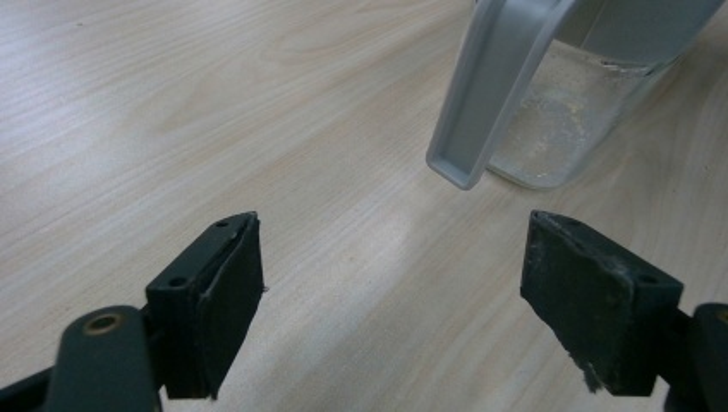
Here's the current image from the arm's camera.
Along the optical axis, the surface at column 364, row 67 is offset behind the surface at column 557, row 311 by 138 mm.
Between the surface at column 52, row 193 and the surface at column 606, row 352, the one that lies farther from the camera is the surface at column 52, row 193.
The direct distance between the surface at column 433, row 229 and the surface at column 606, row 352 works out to 93 mm.
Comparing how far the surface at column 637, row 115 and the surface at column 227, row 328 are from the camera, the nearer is the surface at column 227, row 328.
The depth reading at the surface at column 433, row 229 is 157 mm.
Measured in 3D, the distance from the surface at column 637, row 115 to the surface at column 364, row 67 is 159 mm.
